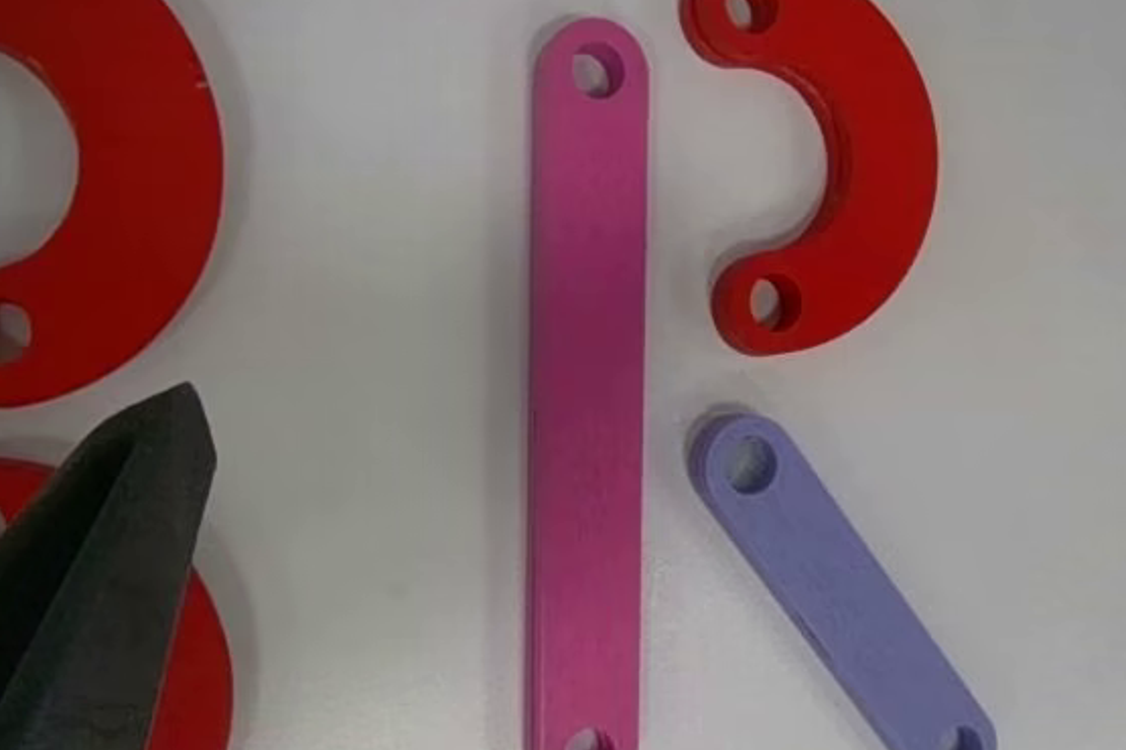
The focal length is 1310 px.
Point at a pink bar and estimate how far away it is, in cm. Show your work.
Pixel: (589, 114)
Opposite edges: (530, 408), (643, 410)
Size in pixels = √((643 − 530)² + (410 − 408)²) = 113 px
Real size ≈ 1.9 cm
Depth = focal length × real size / size in pixels = 1310 × 1.9 / 113 = 22.0 cm
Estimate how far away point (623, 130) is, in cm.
21.6
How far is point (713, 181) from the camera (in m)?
0.230
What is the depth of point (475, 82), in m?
0.214
